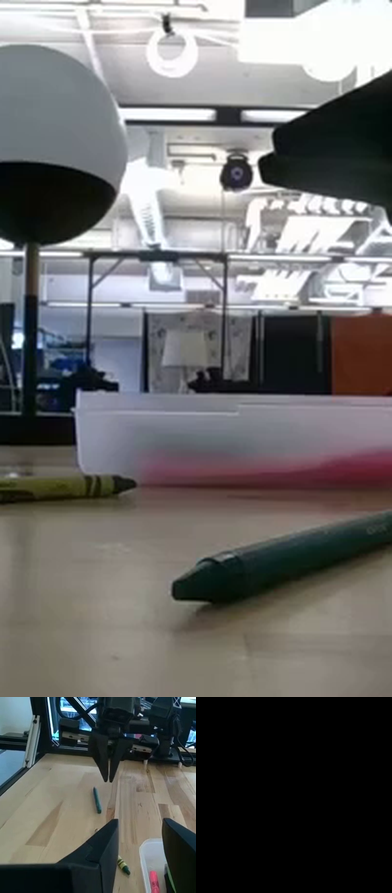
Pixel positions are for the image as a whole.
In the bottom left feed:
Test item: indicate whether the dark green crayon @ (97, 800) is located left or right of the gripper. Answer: left
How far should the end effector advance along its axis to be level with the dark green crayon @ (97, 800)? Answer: 0.227 metres
